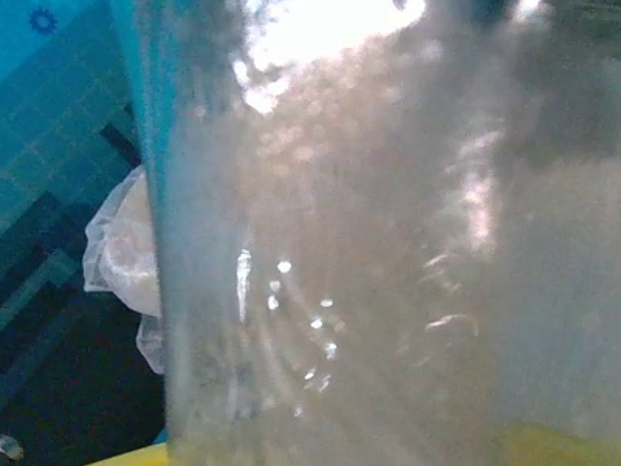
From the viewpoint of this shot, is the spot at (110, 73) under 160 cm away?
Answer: yes
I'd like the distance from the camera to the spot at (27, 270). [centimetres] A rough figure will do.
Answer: about 68 cm
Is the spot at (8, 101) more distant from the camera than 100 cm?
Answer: no
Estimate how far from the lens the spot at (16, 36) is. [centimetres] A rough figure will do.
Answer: about 66 cm
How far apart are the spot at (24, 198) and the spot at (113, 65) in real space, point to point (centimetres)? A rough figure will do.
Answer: about 19 cm
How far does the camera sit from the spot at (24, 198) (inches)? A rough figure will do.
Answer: about 26 in
